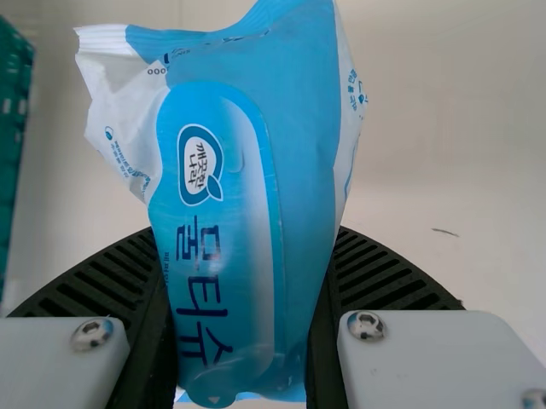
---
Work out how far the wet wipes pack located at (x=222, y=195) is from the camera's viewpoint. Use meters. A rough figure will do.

Approximately 0.08 m

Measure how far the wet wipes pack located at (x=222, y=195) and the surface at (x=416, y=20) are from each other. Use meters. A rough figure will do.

Approximately 0.31 m

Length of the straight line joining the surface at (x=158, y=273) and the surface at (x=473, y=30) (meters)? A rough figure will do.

Approximately 0.35 m

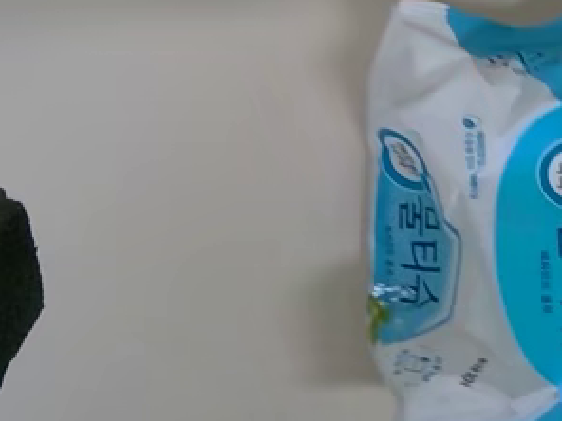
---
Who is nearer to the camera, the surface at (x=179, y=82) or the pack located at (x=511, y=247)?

The pack located at (x=511, y=247)

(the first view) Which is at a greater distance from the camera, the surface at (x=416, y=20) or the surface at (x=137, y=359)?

The surface at (x=416, y=20)

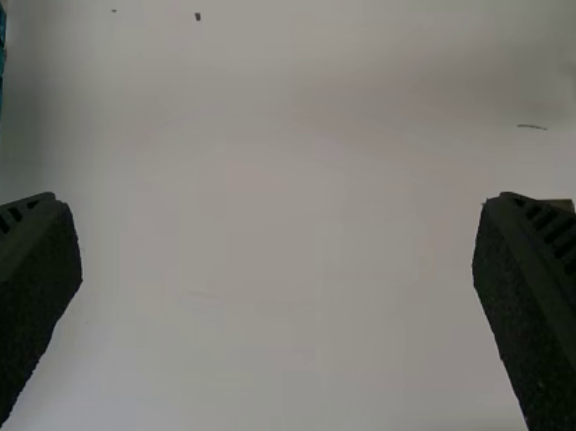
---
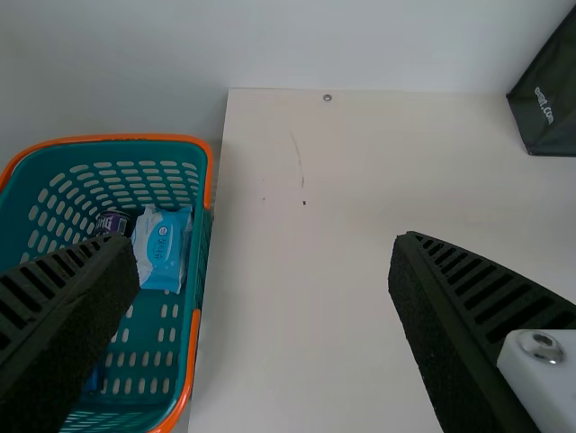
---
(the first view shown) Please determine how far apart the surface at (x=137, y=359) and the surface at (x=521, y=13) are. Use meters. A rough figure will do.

Approximately 0.40 m

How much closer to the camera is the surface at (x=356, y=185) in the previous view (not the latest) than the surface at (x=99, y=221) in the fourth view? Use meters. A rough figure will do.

0.22 m

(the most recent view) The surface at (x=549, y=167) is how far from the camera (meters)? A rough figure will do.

Approximately 0.53 m

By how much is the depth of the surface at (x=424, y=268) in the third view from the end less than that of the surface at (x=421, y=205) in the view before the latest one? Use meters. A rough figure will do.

0.14 m

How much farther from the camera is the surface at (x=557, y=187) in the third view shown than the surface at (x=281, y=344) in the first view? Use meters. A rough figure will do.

0.30 m

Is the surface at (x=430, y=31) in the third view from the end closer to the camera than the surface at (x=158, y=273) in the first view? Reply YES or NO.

NO

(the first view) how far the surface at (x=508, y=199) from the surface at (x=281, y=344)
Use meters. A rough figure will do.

Approximately 0.29 m

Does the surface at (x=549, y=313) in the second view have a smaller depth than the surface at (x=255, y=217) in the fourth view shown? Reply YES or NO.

YES

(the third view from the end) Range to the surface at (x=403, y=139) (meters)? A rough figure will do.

Approximately 0.21 m

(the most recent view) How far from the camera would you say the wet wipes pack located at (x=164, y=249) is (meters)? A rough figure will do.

Approximately 0.57 m

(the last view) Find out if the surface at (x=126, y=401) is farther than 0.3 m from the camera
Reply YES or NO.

YES

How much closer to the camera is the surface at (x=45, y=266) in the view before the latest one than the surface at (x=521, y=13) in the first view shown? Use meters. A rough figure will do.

0.21 m

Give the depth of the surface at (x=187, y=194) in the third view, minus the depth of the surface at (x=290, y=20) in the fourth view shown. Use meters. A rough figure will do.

-0.14 m

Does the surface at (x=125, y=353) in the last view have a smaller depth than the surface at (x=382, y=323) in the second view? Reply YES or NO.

NO

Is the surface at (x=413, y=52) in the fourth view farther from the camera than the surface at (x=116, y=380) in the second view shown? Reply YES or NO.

YES

